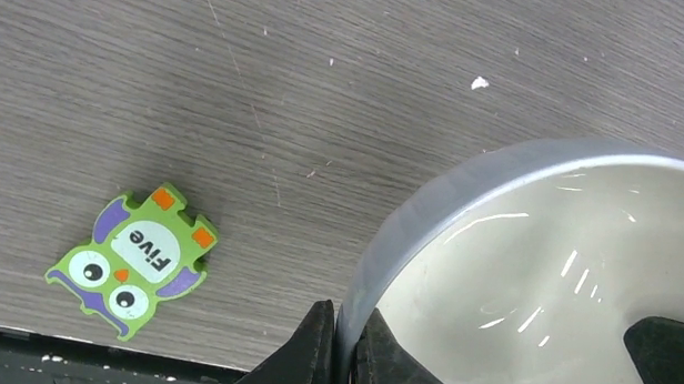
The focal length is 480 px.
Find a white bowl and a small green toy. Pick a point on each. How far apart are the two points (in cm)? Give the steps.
White bowl: at (576, 236), depth ~ 16.5 cm
Small green toy: at (136, 268), depth ~ 22.3 cm
Difference across the image ~ 17.9 cm
Depth difference = 22.3 - 16.5 = 5.8 cm
Straight-line distance = sqrt(difference across the image**2 + depth difference**2) = sqrt(17.9**2 + 5.8**2) = 18.8 cm
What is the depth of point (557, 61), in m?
0.27
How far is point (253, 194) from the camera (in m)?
0.25
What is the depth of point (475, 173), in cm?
12.3
